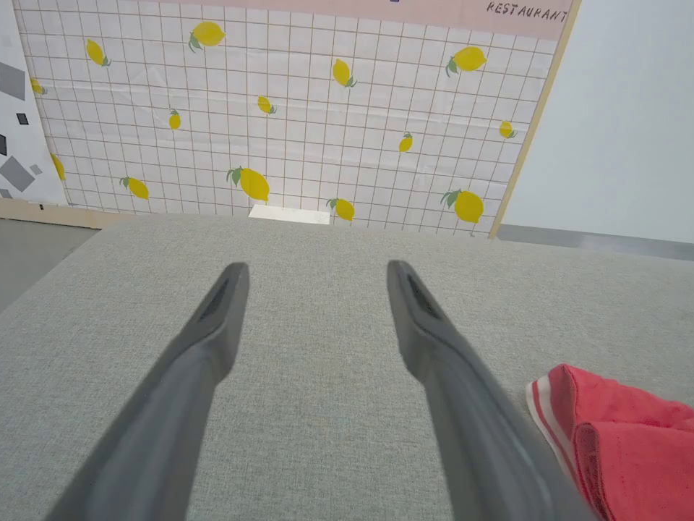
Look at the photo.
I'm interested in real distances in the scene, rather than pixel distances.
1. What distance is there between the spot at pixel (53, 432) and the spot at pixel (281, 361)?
Roughly 0.156 m.
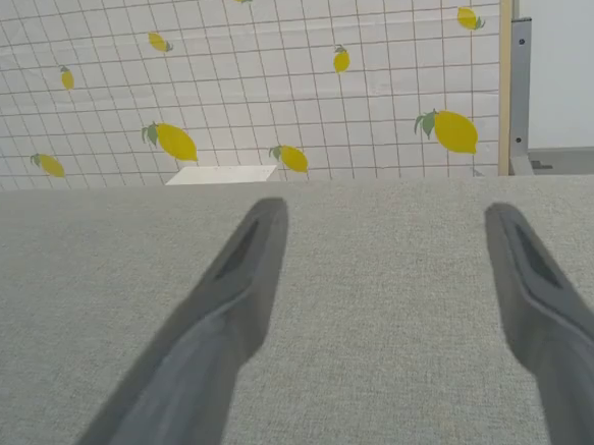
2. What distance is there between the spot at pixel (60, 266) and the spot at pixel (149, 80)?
Roughly 0.705 m.
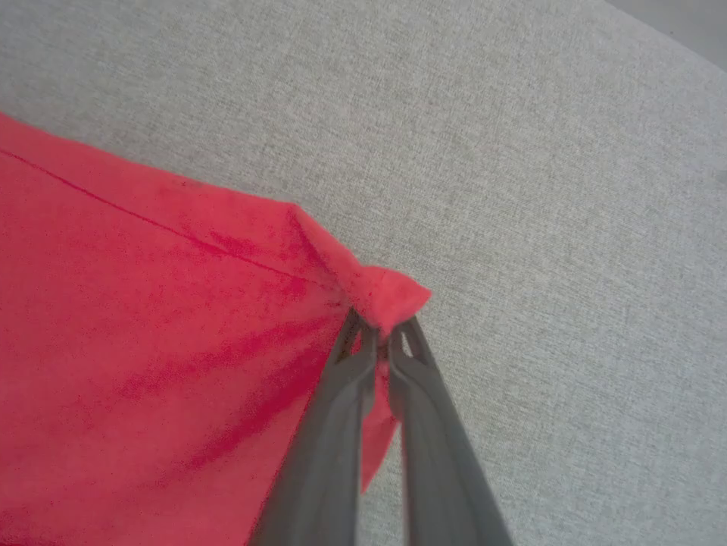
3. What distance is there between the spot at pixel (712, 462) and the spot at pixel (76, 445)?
Roughly 0.271 m.
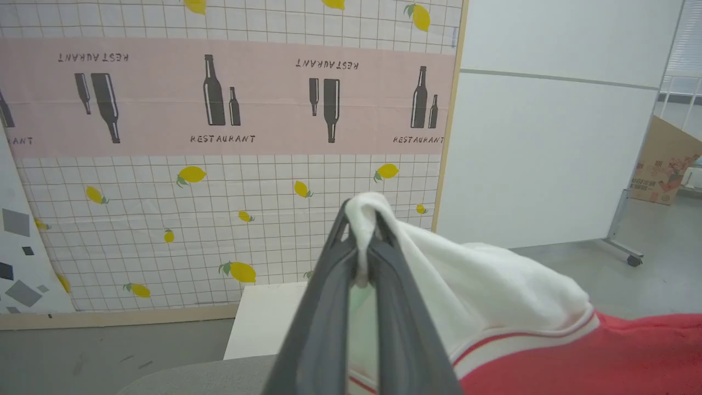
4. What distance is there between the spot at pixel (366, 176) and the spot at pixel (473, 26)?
Roughly 0.668 m.
